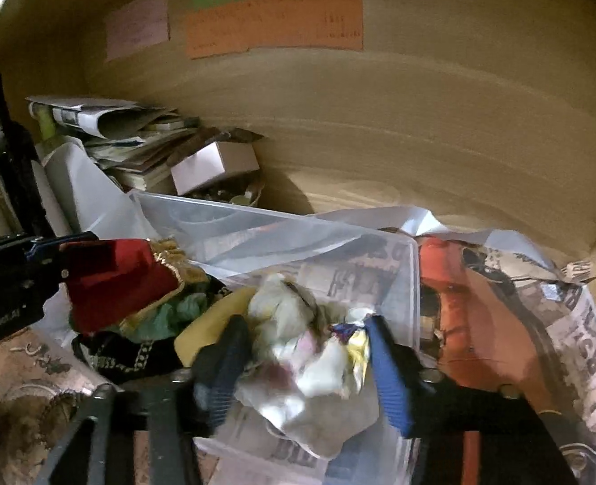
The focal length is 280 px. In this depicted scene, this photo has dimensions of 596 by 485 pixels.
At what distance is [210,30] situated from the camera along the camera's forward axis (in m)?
0.232

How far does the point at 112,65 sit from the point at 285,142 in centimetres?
32.9

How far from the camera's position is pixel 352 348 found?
107 millimetres

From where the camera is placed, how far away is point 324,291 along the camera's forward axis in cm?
23.8

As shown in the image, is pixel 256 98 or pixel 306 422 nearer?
pixel 306 422

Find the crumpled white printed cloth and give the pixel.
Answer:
[308,362]

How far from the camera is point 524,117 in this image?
0.560 feet

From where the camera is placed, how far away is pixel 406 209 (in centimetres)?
27.9

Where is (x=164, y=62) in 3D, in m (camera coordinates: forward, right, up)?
(0.273, -0.176, 0.237)

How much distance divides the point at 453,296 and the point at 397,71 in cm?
21.5

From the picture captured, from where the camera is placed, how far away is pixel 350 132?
10.19 inches

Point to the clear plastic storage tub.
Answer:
(268, 227)

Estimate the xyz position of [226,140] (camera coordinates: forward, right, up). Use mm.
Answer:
(267, -74, 106)

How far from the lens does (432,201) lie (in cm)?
26.5

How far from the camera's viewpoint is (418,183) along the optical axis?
0.857 ft

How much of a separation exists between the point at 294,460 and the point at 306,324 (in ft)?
0.313

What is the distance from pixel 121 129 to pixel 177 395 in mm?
299

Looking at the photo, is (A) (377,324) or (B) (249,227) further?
(B) (249,227)

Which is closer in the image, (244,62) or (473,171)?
(473,171)
